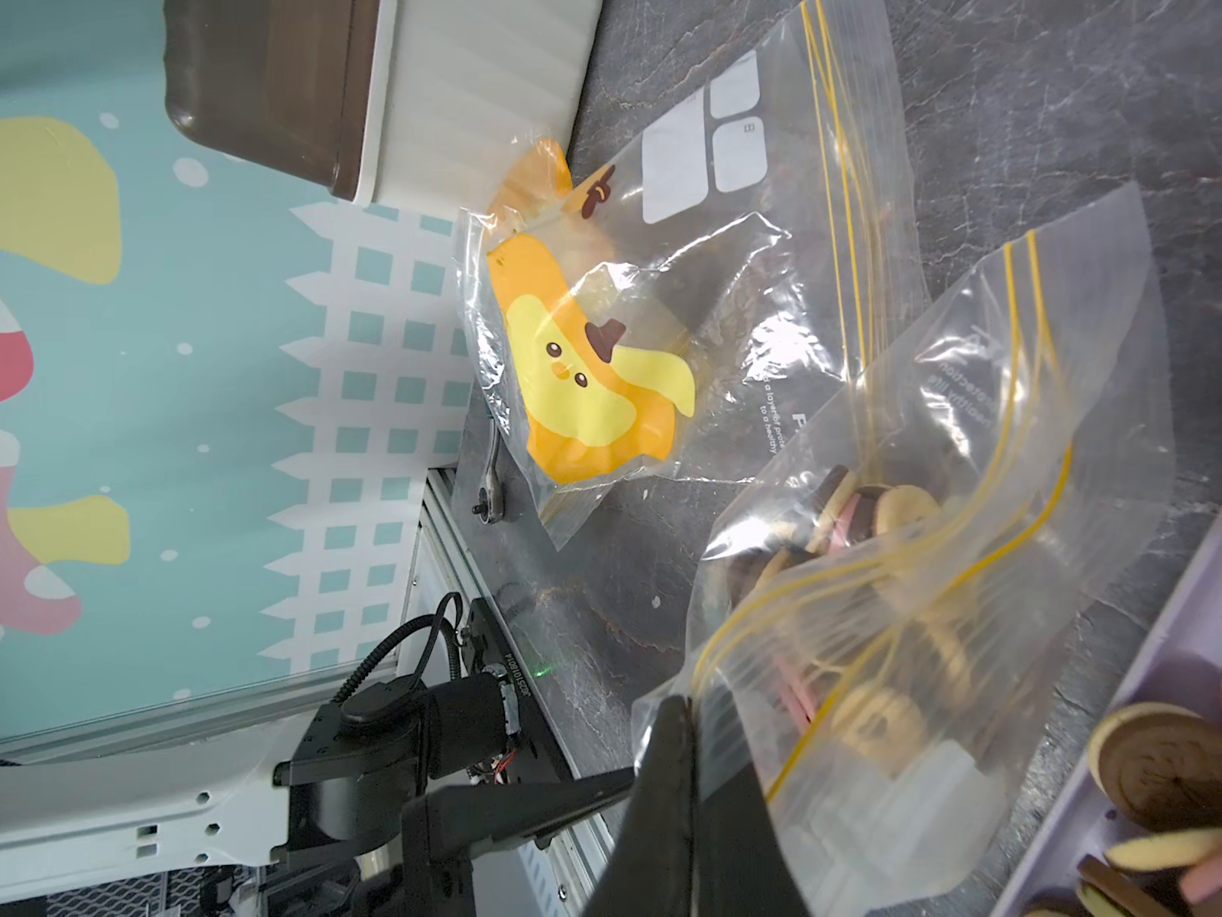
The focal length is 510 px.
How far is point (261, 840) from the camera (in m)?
0.304
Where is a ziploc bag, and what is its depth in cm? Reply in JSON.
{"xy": [683, 307], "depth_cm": 21.6}
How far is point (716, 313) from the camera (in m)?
0.211
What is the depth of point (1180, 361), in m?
0.141
